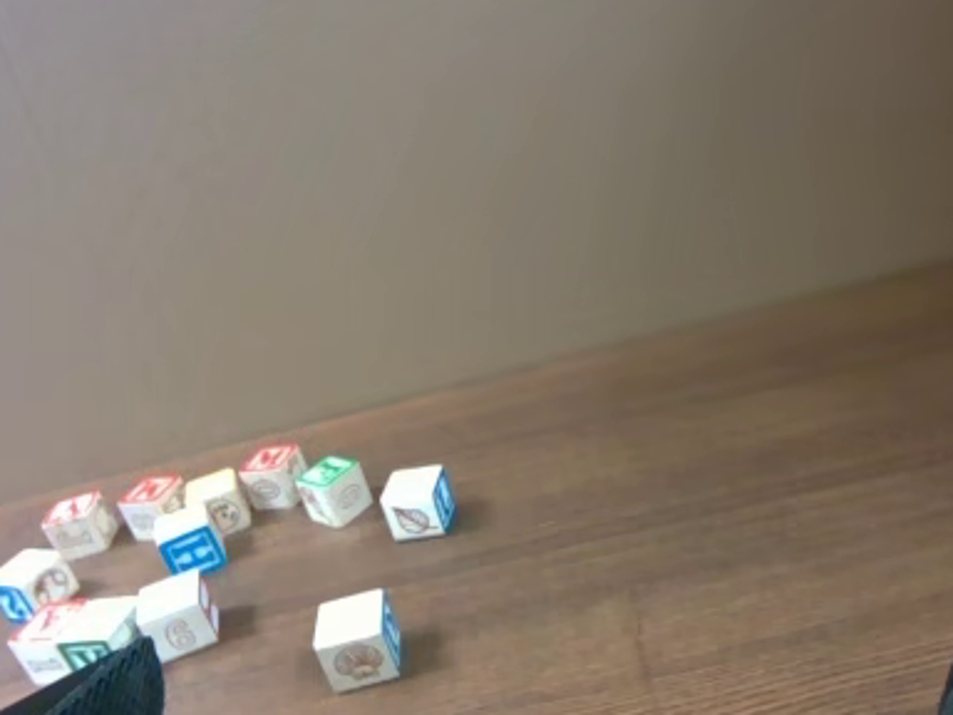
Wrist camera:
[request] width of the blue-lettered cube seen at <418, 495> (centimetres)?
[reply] 3.8 cm
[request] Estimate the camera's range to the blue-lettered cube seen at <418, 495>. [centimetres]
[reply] 44.4 cm
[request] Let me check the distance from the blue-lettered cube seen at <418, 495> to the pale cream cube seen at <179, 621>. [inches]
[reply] 5.2 in
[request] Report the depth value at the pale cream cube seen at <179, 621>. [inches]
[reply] 15.6 in
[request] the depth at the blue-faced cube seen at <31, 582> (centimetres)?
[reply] 45.4 cm
